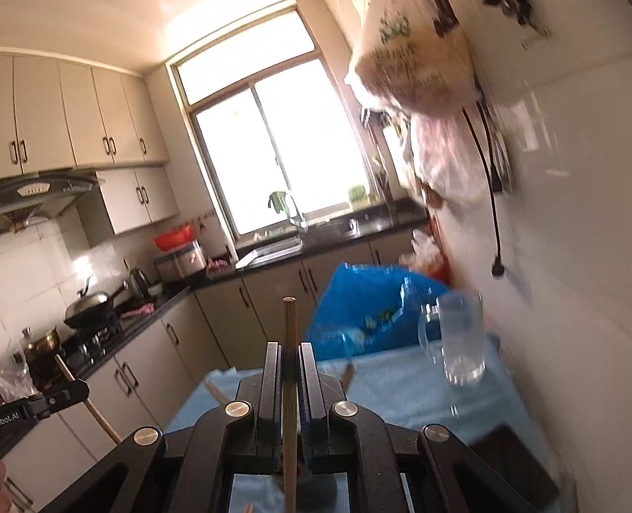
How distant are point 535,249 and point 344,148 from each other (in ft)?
5.669

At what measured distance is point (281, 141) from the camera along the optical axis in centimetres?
203.2

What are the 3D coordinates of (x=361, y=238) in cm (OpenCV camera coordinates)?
(23.4, -9.1, 149.9)

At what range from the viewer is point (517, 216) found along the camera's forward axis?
1.598 ft

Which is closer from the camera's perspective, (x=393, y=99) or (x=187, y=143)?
(x=393, y=99)

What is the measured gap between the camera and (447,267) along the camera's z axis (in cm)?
124.3

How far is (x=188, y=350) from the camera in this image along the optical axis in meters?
1.503

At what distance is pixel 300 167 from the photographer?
2073mm

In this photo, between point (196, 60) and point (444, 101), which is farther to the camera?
point (196, 60)

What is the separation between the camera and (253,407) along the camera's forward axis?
0.079 m

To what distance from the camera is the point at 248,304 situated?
1.687 metres

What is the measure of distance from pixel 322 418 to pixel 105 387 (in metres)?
1.284

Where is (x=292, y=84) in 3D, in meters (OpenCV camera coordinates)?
(-0.143, -1.271, 1.893)

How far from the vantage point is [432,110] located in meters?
0.481

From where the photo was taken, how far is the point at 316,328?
836 mm

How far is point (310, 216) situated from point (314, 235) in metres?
0.486

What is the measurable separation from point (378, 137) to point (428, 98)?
1.338 metres

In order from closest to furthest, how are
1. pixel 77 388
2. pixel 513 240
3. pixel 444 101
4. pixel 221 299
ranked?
pixel 77 388, pixel 444 101, pixel 513 240, pixel 221 299

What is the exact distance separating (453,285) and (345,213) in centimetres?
101.6

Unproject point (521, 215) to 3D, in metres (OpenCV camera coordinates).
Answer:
(0.406, -0.085, 0.468)

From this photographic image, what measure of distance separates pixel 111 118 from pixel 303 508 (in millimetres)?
2184

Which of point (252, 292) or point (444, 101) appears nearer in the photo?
point (444, 101)

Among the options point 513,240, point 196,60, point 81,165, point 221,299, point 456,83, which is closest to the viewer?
point 456,83
